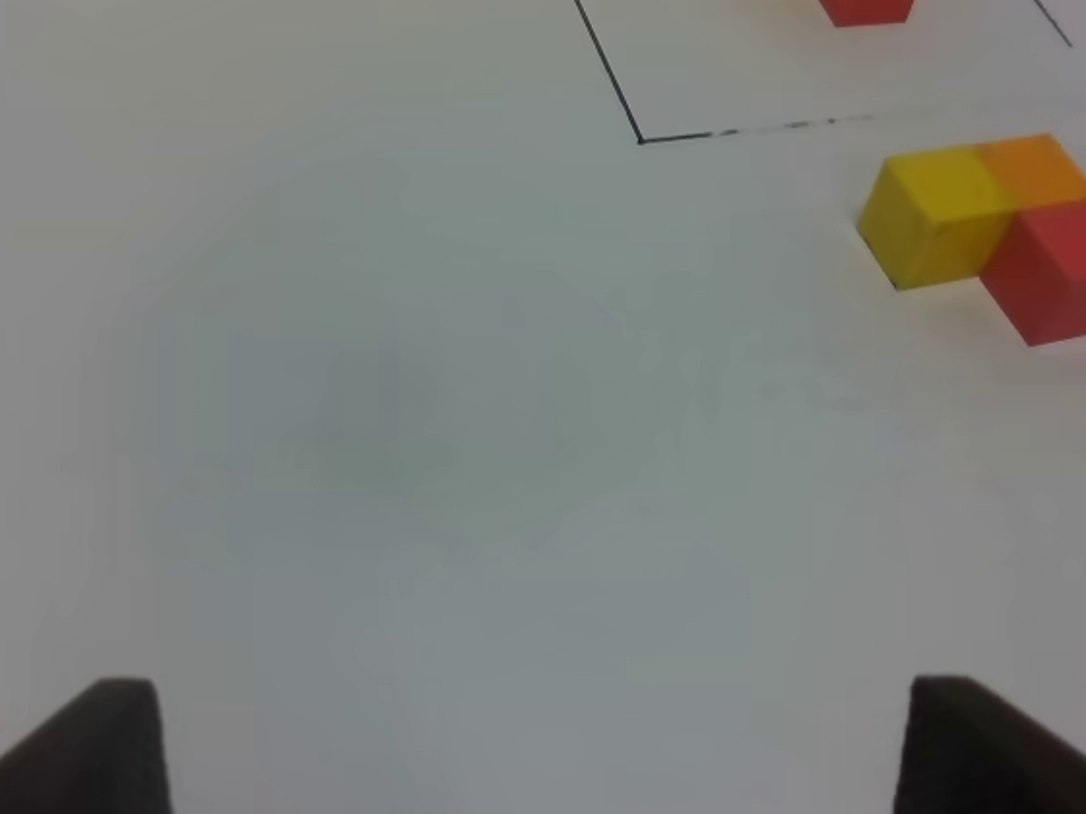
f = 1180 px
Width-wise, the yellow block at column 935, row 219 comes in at 2.4 inches.
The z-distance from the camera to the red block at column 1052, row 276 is 17.8 inches.
